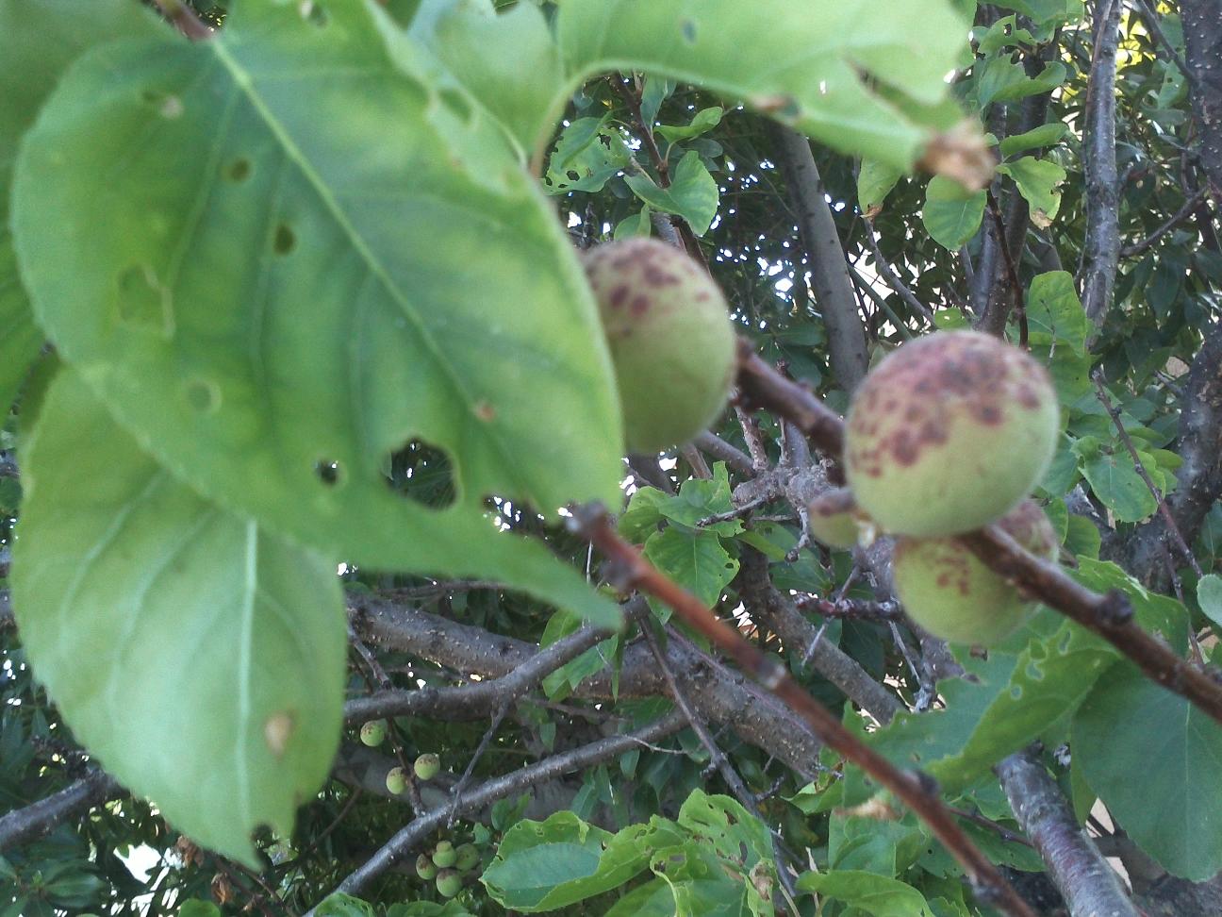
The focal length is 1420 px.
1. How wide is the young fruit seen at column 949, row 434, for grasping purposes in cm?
3.0
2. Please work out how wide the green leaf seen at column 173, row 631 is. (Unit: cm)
4.5
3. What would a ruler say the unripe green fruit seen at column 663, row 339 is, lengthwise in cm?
3.1
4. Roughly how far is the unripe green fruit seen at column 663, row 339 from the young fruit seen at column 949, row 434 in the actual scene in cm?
4.7
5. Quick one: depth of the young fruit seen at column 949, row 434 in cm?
21.9
